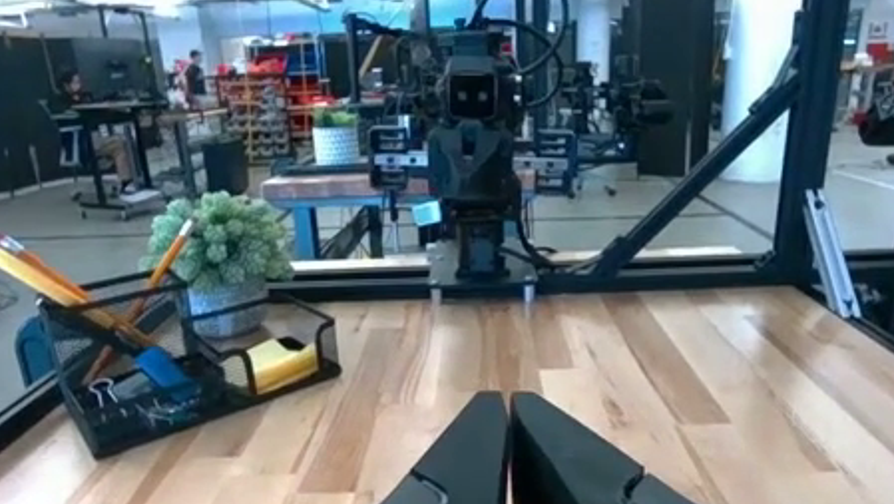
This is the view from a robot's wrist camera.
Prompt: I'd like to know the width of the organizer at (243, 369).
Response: 13.0 centimeters

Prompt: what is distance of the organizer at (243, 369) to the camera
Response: 53.8 centimeters

